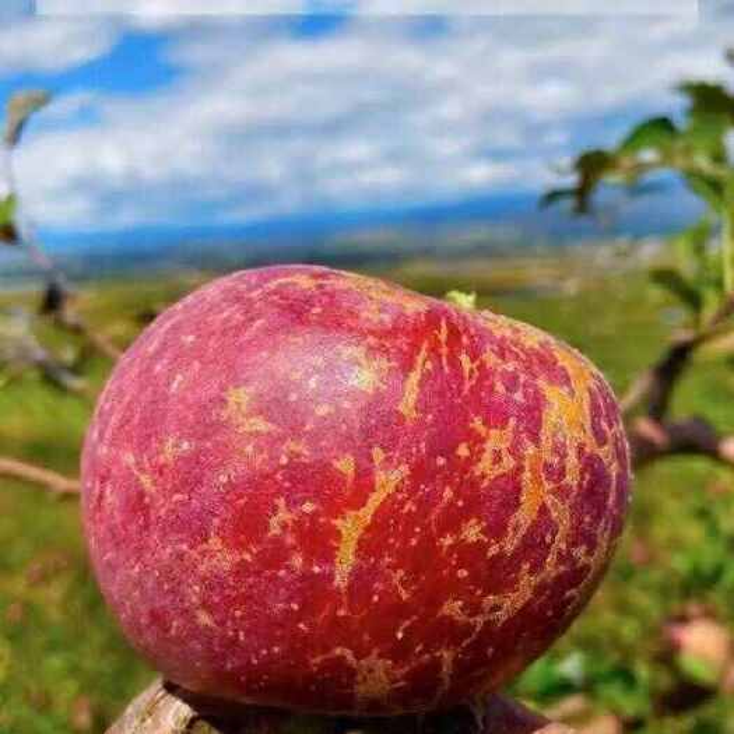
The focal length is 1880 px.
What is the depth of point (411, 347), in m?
0.682
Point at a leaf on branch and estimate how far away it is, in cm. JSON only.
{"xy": [650, 136], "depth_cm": 98.6}
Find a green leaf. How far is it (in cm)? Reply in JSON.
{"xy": [590, 175], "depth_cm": 101.7}
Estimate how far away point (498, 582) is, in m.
0.680
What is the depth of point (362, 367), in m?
0.675
